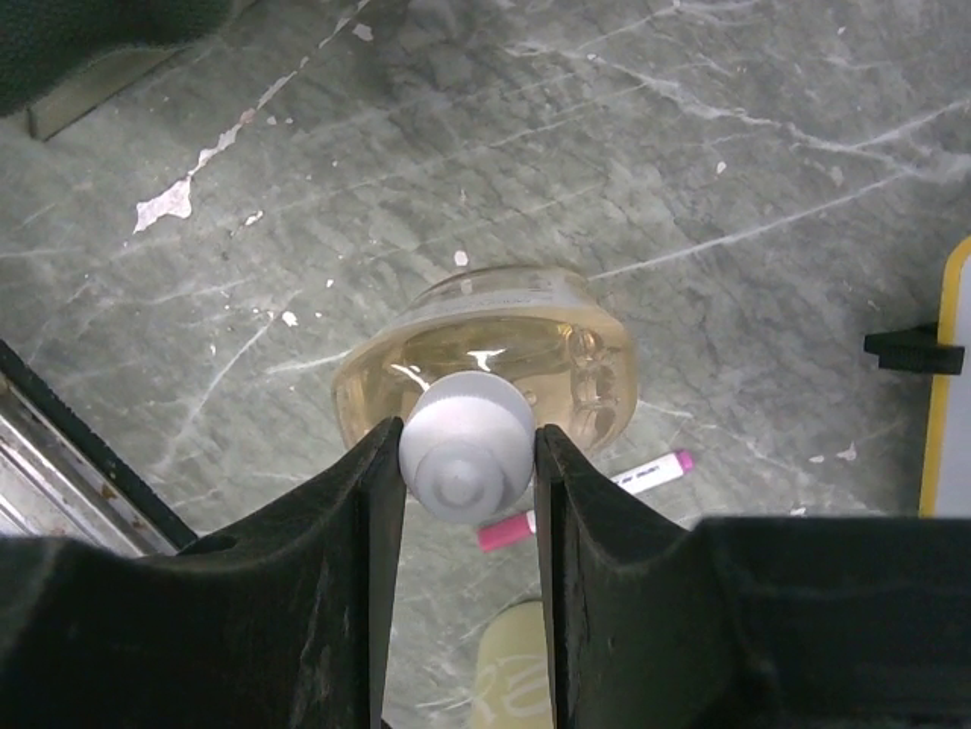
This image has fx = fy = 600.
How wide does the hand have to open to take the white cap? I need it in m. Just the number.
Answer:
0.030
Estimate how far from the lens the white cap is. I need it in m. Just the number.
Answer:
0.132
